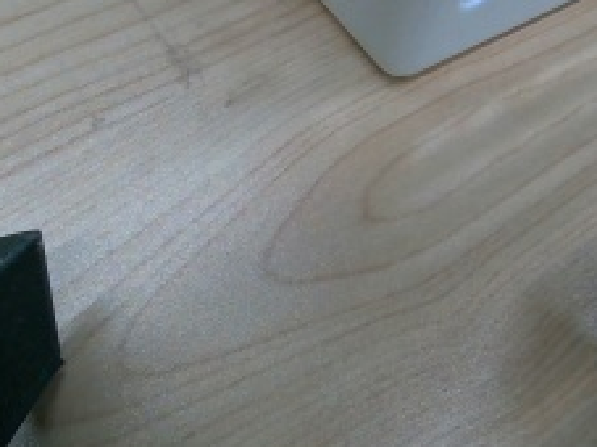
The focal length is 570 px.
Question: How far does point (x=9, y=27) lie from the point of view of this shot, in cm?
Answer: 12.9

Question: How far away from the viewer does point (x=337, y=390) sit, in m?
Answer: 0.096

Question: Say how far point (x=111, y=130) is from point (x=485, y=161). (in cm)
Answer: 7.6

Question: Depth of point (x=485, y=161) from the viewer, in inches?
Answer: 4.6

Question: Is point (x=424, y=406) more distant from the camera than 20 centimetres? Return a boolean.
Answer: False

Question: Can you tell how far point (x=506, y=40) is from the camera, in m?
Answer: 0.132

